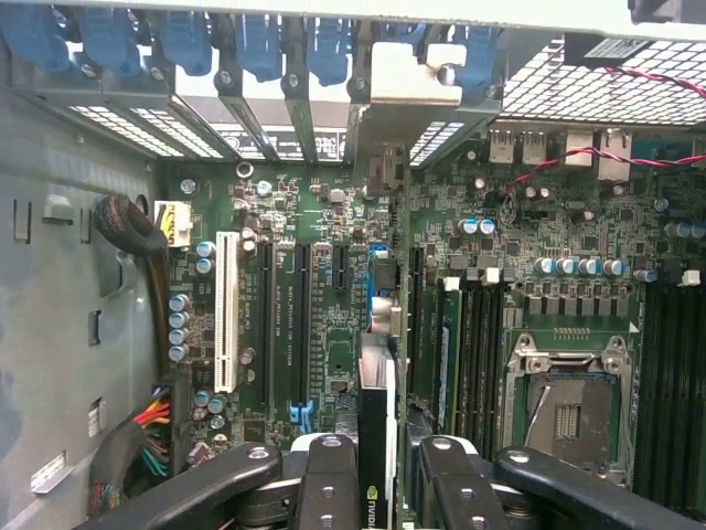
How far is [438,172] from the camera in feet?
0.801

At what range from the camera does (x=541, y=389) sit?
251mm

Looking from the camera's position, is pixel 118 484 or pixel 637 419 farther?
pixel 637 419

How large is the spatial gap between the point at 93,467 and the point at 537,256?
9.57 inches

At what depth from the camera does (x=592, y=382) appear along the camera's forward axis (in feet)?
0.829

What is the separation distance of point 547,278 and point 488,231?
48 millimetres

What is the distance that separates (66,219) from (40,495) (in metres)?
0.098

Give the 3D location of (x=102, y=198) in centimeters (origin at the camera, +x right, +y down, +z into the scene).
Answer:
(-10.7, -3.1, 18.4)

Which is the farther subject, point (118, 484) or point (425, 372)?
point (425, 372)

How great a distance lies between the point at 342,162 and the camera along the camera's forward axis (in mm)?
235

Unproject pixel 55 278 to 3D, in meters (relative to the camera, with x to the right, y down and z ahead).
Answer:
(-0.107, 0.003, 0.156)

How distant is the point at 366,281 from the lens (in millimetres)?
244

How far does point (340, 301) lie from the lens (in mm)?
246

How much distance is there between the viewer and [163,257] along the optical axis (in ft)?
0.768

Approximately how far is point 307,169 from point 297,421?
13.9 cm

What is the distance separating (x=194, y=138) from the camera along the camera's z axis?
0.187 metres

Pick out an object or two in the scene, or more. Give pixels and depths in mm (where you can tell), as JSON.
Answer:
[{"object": "gpu", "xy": [375, 403]}, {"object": "motherboard", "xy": [320, 210], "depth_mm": 243}]

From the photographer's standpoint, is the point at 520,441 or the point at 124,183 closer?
the point at 124,183
